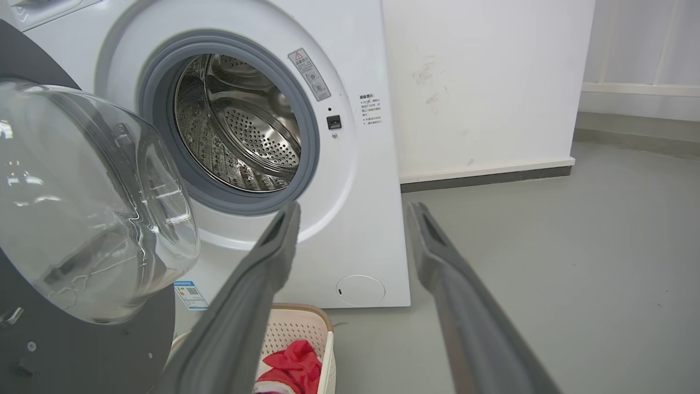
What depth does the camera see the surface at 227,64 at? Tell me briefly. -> 30.6 in, roughly.
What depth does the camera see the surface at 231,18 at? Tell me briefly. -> 15.5 in, roughly.
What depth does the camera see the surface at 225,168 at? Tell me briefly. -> 29.7 in, roughly.
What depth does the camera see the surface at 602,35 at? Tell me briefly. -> 45.5 in, roughly.
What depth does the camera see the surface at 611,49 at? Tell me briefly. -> 46.6 in, roughly.
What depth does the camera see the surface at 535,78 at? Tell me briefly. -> 35.1 in, roughly.
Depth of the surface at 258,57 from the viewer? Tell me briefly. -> Maybe 16.3 in.
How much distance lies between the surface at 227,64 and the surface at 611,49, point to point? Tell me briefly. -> Somewhere around 65.4 in.
